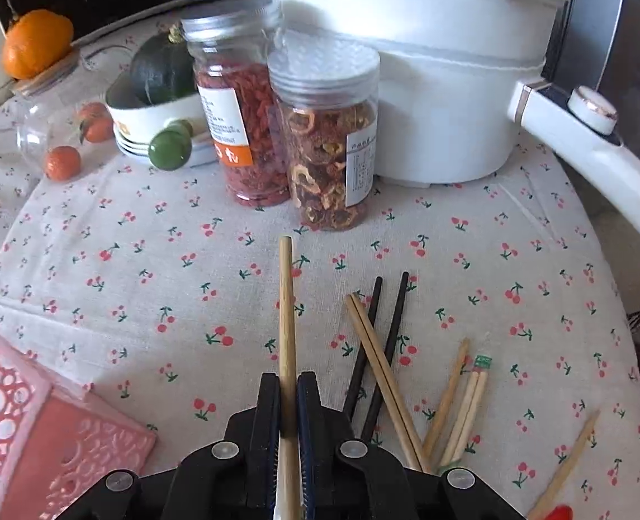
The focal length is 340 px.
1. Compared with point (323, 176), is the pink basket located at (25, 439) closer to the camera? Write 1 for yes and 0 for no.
1
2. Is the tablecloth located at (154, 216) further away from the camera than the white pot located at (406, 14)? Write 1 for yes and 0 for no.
1
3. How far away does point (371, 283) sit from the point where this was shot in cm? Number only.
21.5
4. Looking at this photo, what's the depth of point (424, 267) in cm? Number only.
22.1
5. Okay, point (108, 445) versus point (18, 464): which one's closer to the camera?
point (18, 464)
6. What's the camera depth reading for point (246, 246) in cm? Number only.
23.4
